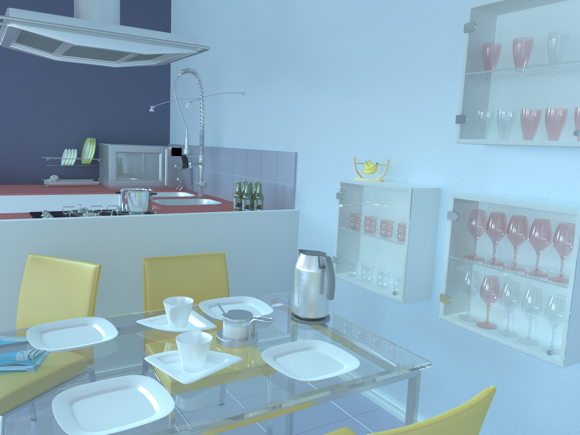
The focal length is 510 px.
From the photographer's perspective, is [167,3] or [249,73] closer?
[249,73]

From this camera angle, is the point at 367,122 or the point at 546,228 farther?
the point at 367,122

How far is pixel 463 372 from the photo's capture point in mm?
1922

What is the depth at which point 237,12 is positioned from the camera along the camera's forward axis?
11.1ft

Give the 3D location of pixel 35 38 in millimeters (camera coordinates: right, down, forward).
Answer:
(-1159, -814, 2307)

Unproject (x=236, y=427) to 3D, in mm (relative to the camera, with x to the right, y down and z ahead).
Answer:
(-118, 463, 1118)

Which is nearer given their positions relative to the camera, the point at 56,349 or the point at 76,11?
the point at 56,349

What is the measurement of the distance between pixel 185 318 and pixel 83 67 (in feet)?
11.0

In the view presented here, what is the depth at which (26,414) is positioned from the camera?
3.42 ft

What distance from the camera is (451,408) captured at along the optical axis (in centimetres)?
198

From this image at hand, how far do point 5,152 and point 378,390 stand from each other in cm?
335

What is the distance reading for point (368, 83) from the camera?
231 centimetres

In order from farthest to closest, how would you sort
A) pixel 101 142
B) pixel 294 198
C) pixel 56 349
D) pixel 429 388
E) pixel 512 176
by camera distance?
pixel 101 142 → pixel 294 198 → pixel 429 388 → pixel 512 176 → pixel 56 349

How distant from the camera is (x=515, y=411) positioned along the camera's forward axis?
1.74m

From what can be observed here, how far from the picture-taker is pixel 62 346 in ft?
4.49

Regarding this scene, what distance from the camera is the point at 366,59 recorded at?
2.32 metres

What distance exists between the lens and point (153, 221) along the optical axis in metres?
2.41

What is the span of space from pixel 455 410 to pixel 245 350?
0.65m

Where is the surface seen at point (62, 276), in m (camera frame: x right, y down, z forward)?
(-0.85, 0.22, 1.89)

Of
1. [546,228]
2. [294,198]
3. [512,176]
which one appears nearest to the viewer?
[546,228]

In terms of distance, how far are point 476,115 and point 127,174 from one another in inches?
123

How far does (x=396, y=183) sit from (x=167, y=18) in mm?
3209

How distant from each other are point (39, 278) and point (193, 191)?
2.23 metres
